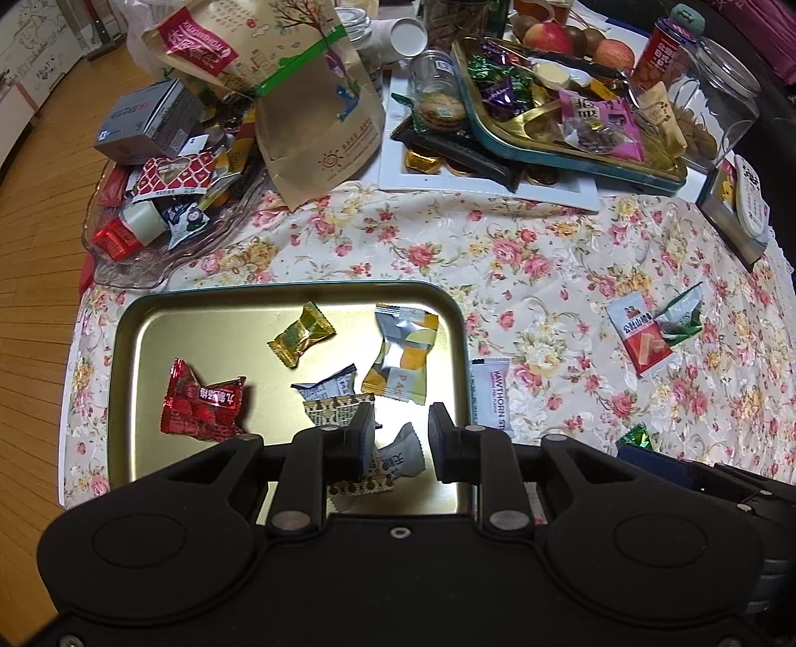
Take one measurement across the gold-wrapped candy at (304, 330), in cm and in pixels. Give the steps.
Real span ≈ 5.0 cm
Endpoints: (276, 354), (323, 315)
Span in the image = sqrt((323 - 276)^2 + (354 - 315)^2) = 61 px
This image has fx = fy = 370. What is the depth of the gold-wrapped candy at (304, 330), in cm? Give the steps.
Depth = focal length * real span / span in the image = 370 * 5.0 / 61 = 30.3 cm
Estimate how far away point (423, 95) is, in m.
0.334
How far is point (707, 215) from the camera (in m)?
0.359
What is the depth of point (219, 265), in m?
0.302
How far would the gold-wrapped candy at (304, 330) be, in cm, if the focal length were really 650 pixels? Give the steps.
Depth = focal length * real span / span in the image = 650 * 5.0 / 61 = 53.3 cm
